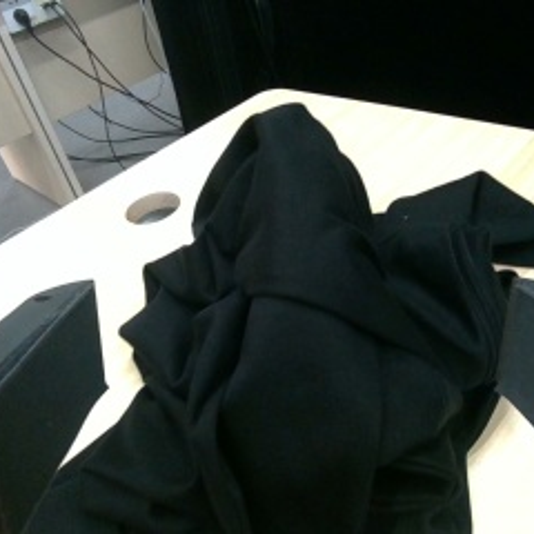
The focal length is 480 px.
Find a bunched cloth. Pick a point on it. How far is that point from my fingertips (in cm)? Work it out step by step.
Where the fingertips would meet: at (303, 299), depth ≈ 11.4 cm
Bunched cloth: at (314, 334), depth ≈ 17.7 cm
Ahead = object depth - fingertip depth = 17.7 - 11.4 = 6.3 cm
Right of the fingertips ≈ 1.0 cm
Down from the fingertips ≈ 1.7 cm
Distance = sqrt(ahead^2 + right^2 + down^2) = sqrt(6.3^2 + 1.0^2 + 1.7^2) = 6.6 cm
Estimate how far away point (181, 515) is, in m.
0.197
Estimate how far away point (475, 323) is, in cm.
20.2
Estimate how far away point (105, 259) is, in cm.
37.9
